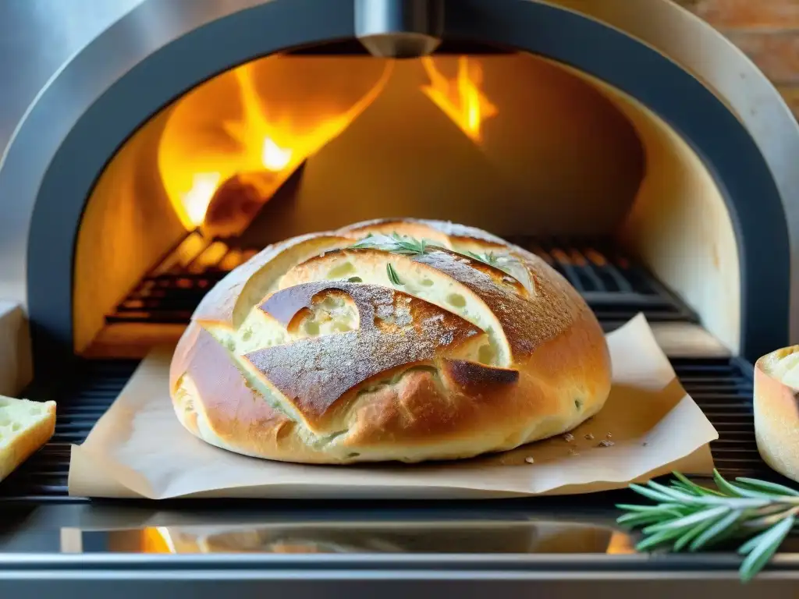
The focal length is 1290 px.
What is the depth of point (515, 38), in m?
0.827
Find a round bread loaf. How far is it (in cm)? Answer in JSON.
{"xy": [390, 350], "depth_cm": 71.7}
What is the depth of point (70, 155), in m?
0.830
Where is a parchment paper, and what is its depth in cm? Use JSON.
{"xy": [559, 463], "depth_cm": 72.6}
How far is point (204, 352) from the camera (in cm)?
75.7
